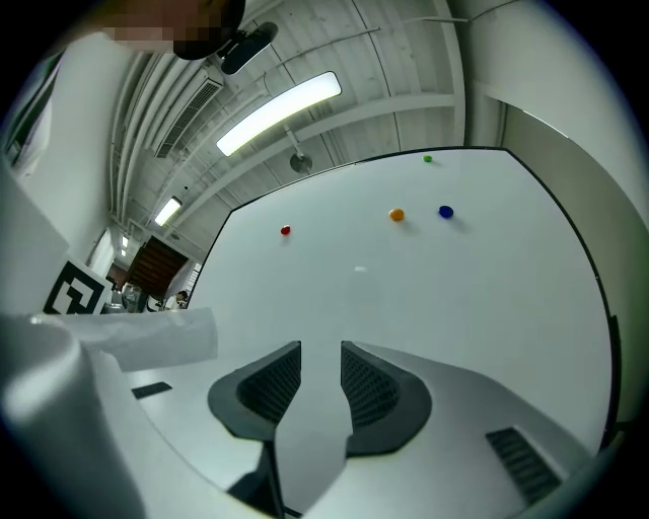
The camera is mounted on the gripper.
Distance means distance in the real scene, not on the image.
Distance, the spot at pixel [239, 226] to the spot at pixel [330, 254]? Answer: Approximately 45.9 cm.
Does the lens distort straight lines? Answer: Yes, the wide fisheye view makes straight edges look curved.
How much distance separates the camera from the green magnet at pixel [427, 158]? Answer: Approximately 33.7 cm.
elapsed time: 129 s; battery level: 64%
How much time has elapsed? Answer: The elapsed time is 129 seconds.
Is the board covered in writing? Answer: No, the board has no writing on it.
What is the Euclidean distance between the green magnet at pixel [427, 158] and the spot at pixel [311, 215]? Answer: Approximately 37.2 cm.
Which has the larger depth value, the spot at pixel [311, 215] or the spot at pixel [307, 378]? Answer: The spot at pixel [311, 215].
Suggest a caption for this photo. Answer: A two-fingered gripper faces a whiteboard dotted with colorful round magnets.
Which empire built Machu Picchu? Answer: Machu Picchu was built by the Inca Empire.
